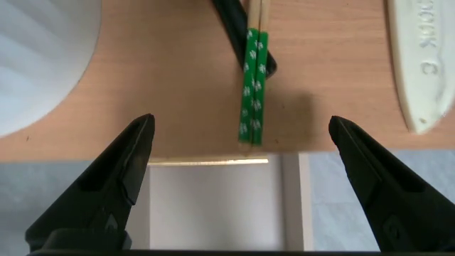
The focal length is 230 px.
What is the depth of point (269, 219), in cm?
53.1
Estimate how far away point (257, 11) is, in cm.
15.3
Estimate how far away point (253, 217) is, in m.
0.53
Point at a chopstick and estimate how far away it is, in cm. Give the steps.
Location: (259, 17)
Edge pixels: (244, 71), (265, 73)
Size in the image = √((265 - 244)² + (73 - 71)²) = 21 px
Actual size ≈ 1.4 cm
Depth = focal length · actual size / size in the image = 230 · 1.4 / 21 = 15.3 cm
